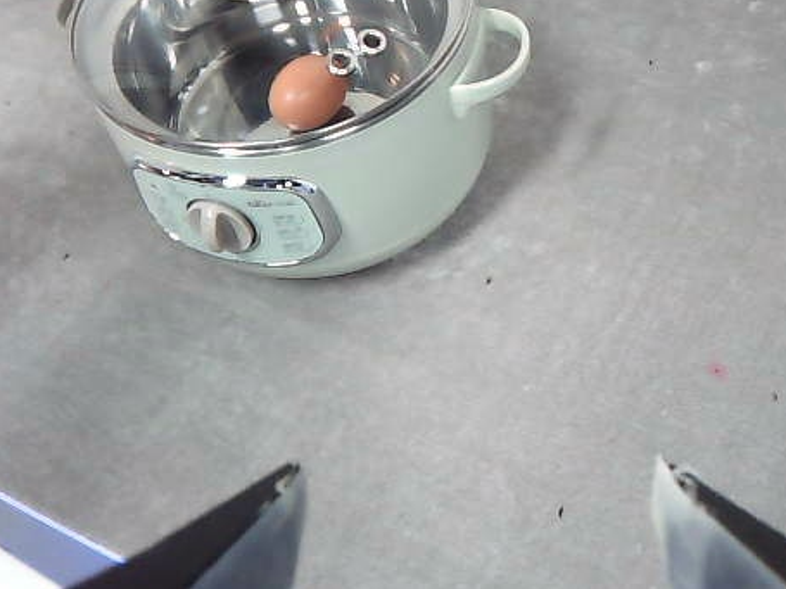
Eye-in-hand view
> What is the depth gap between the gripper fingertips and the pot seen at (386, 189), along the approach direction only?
~33.6 centimeters
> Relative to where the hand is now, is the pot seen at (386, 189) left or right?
left
